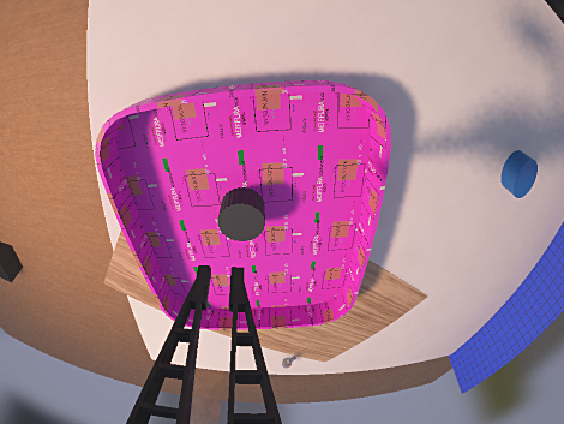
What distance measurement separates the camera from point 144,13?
0.13m

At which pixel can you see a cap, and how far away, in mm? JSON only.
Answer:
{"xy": [241, 214], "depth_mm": 206}

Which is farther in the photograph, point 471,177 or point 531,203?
point 531,203

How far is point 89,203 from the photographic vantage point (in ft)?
4.14

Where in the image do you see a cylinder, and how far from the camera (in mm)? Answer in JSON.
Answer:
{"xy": [519, 173], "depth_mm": 212}

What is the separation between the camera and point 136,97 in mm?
170

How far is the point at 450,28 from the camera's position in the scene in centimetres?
15.4

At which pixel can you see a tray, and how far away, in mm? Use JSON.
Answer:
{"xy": [270, 155], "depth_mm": 207}

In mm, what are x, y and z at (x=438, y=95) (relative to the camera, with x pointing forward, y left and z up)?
(189, -142, 99)

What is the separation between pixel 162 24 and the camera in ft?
0.46

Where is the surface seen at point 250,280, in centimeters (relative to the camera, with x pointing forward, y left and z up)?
(29.0, 3.5, -7.8)

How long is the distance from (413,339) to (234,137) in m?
0.51

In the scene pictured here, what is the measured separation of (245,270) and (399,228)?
0.574ft

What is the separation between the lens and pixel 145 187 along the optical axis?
21.3cm

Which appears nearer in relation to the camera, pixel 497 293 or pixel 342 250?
pixel 342 250

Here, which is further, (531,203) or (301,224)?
(531,203)

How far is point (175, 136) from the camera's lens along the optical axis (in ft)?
0.62

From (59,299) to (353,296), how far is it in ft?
9.41

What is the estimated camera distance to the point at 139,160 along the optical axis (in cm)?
19.7

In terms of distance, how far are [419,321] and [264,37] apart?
1.570 feet
